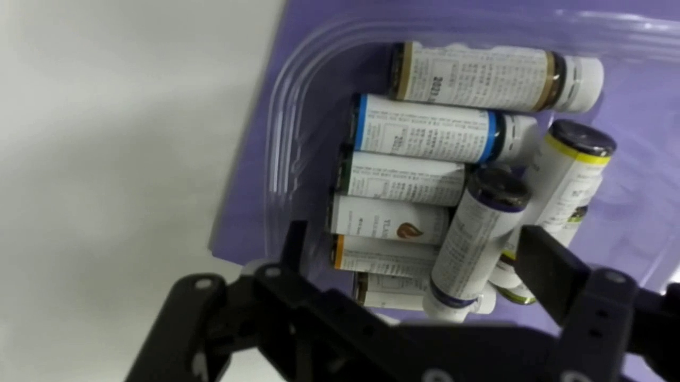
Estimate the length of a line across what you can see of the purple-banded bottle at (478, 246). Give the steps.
True size ~ 2.3 cm
Edges: (446, 234), (499, 255)
Apparent size = sqrt((499 - 446)**2 + (255 - 234)**2) = 57 px
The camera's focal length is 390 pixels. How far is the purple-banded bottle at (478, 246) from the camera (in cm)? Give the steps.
Distance from the camera = focal length * true size / apparent size = 390 * 2.3 / 57 = 15.7 cm
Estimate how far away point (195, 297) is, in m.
0.102
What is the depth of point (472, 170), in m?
0.170
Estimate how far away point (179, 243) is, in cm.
24.1
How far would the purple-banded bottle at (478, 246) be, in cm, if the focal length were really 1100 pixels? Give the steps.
Distance from the camera = focal length * true size / apparent size = 1100 * 2.3 / 57 = 44.4 cm
